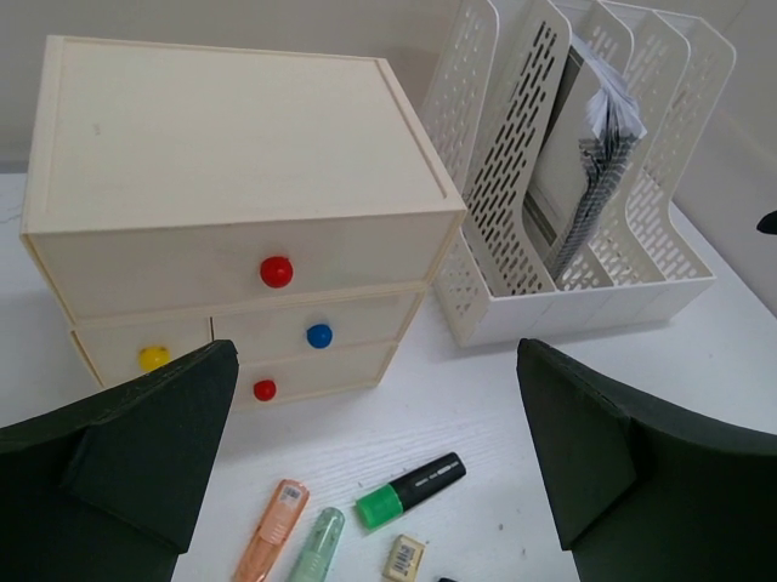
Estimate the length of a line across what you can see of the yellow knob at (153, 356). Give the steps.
Real span ≈ 1.9 cm
Endpoints: (140, 363), (168, 349)
Apparent span = √((168 − 140)² + (363 − 349)²) = 31 px
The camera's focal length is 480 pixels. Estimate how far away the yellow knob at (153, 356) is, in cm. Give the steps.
Depth = focal length × real span ÷ apparent span = 480 × 1.9 ÷ 31 = 29.4 cm
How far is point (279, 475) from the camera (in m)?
0.401
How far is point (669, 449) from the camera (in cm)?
6.8
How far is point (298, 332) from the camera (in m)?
0.349
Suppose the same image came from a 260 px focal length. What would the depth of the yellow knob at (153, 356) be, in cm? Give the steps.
Depth = focal length × real span ÷ apparent span = 260 × 1.9 ÷ 31 = 15.9 cm
